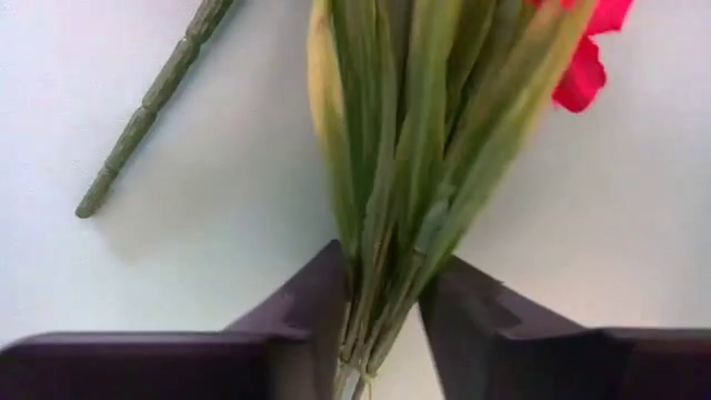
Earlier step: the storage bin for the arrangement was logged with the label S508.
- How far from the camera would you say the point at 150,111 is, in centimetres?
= 9.2
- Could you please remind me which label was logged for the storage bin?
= Label S508
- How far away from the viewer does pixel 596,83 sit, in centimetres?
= 8.6
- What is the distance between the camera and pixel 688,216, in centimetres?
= 10.1
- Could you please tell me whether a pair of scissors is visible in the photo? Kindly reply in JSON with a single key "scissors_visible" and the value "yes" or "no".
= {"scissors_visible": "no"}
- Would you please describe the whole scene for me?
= A bundle of green, partly yellowed leaves and thin stems is between the dark jaws of a gripper, above a pale surface. A separate segmented green stem lies at the upper left, and some bright pinkish-red petals show at the upper right.
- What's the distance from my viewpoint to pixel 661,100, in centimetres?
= 9.2
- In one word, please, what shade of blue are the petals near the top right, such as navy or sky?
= Red
